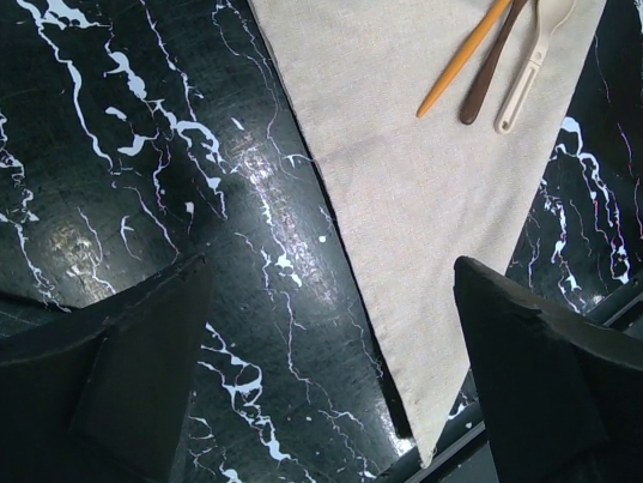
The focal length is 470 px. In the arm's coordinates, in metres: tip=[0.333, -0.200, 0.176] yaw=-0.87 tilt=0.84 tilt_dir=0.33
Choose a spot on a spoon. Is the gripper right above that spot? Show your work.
Spoon: pixel (557, 0)
Where the gripper would land: (241, 208)
Gap right in the picture ≈ 0.239 m
Gap up in the picture ≈ 0.157 m
Picture right, in the arm's axes = (cos(yaw), sin(yaw)) = (cos(-0.87), sin(-0.87)) = (0.645, -0.764)
Picture up, in the arm's axes = (-sin(yaw), cos(yaw)) = (0.764, 0.645)
Move = gap right × picture right + gap up × picture up = 0.239 × (0.645, -0.764) + 0.157 × (0.764, 0.645) = (0.274, -0.081) m
Goal = tip + move = (0.333, -0.200) + (0.274, -0.081) = (0.607, -0.281) m
Length of the move = √(0.274² + (-0.081)²) = 0.286 m
Lined up (within 0.02 m)? 0.286 ≥ 0.02, so no
